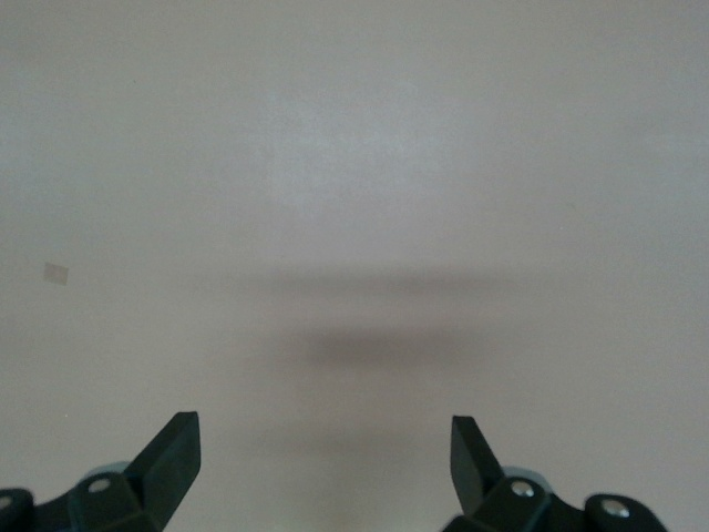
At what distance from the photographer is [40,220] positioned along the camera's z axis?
0.54 metres

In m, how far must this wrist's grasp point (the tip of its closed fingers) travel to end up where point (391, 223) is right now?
0.39

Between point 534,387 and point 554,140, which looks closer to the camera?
point 554,140

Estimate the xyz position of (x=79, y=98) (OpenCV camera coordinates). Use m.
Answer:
(-0.338, -0.206, 0.515)

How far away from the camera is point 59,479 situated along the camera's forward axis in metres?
0.59

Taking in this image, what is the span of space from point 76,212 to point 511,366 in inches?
23.19

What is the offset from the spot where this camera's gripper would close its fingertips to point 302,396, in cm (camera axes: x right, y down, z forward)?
(-6.1, 11.0, 40.3)

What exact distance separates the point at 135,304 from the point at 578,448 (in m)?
0.62

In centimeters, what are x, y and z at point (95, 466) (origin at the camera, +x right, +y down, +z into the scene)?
(-36.0, 27.3, 58.4)

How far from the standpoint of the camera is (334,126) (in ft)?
1.70

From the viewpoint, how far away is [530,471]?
1.900 ft

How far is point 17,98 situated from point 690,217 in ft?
2.76

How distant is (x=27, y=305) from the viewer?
553 millimetres

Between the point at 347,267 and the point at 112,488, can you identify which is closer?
the point at 112,488

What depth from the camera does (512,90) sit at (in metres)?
0.51

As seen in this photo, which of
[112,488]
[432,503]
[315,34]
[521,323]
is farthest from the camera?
[432,503]

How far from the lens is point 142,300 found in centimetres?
55.0

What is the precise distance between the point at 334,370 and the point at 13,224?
0.45m

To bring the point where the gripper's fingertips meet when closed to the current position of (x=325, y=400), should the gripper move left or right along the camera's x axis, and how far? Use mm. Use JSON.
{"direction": "left", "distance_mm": 32}

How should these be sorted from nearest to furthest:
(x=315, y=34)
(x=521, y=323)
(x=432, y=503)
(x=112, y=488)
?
(x=112, y=488) < (x=315, y=34) < (x=521, y=323) < (x=432, y=503)

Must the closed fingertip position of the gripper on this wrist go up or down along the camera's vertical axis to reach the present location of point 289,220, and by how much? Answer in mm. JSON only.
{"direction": "up", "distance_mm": 119}

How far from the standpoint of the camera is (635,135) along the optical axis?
20.31 inches

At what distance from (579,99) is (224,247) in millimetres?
470

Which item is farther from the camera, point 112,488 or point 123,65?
point 123,65

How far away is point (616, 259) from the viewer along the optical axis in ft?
1.76

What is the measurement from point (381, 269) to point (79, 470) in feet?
1.64

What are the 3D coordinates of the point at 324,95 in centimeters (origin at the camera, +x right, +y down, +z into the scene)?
(-4.0, -20.6, 51.2)
